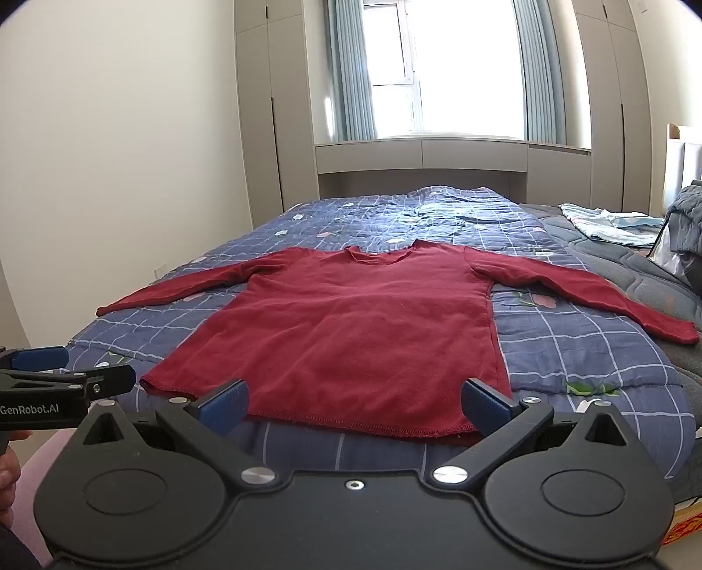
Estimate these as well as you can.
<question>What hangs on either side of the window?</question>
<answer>Blue curtains</answer>
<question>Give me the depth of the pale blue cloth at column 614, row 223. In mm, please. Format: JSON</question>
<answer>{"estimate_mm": 969}</answer>
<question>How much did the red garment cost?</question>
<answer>The photo doesn't show a price, so I can't tell.</answer>
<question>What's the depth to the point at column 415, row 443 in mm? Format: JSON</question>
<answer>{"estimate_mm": 239}</answer>
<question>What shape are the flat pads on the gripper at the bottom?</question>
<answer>They are round, like discs.</answer>
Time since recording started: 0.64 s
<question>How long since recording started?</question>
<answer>0.64 s</answer>
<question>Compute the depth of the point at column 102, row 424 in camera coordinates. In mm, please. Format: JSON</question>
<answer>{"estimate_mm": 66}</answer>
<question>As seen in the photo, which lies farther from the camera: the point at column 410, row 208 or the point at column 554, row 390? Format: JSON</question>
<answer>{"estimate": "point at column 410, row 208"}</answer>
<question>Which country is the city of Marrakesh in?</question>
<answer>Marrakesh is in Morocco.</answer>
